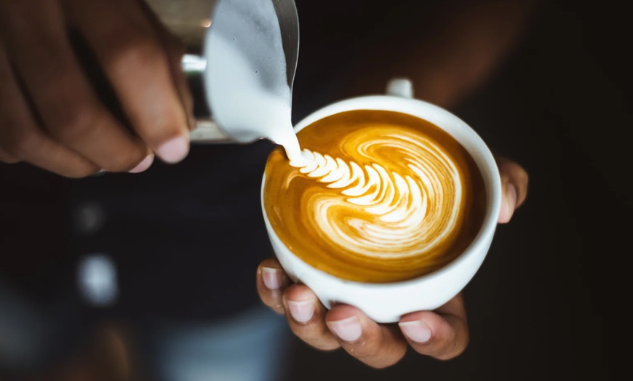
Prompt: Planning a pinch grasp on the white ceramic cup seen at <425, 284>: how wide is it?
a. 10.2 centimetres b. 19.9 centimetres
Response: a

Prompt: Distance of the white ceramic cup seen at <425, 284> from the lens?
a. 56.5 centimetres b. 31.9 centimetres
Response: b

